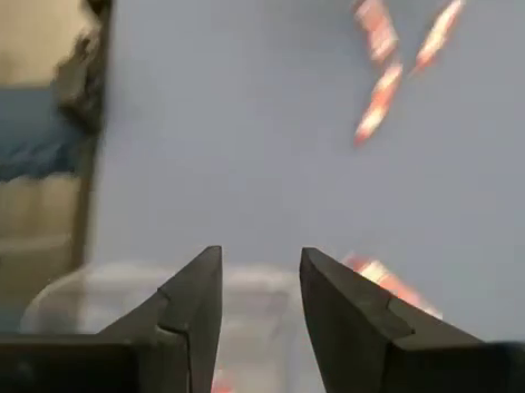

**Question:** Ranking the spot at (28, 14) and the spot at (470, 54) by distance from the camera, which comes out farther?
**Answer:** The spot at (28, 14)

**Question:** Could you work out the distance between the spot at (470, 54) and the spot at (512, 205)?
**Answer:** 0.150 m

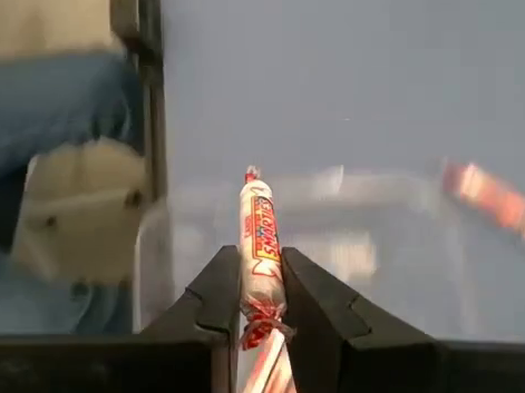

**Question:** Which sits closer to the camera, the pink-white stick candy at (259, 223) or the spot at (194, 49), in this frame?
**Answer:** The pink-white stick candy at (259, 223)

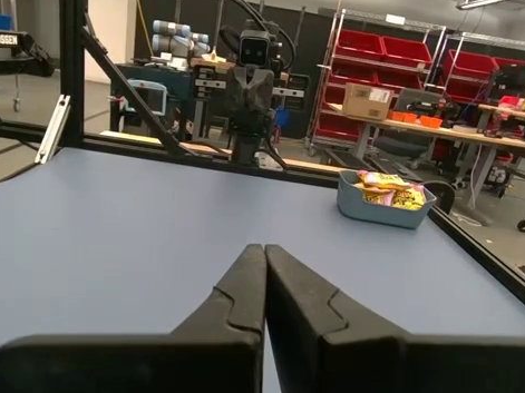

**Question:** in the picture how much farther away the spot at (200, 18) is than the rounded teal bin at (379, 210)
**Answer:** 2.982 m

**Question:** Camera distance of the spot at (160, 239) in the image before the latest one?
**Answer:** 0.287 m

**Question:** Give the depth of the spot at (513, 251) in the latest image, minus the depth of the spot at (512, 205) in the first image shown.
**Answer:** 2.598 m

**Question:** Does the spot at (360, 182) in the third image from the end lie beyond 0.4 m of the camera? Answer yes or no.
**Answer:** No

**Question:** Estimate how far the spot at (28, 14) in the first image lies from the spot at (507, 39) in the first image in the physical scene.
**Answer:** 1.718 m

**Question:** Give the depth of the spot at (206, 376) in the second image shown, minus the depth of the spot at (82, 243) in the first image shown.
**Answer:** -0.256 m

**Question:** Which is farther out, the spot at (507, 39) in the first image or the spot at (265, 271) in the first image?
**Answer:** The spot at (507, 39) in the first image

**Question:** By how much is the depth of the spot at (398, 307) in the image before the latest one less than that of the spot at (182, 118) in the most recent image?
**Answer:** 2.380 m

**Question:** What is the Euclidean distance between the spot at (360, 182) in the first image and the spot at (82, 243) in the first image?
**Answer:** 0.240 m

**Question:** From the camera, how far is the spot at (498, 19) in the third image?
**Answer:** 4.356 m

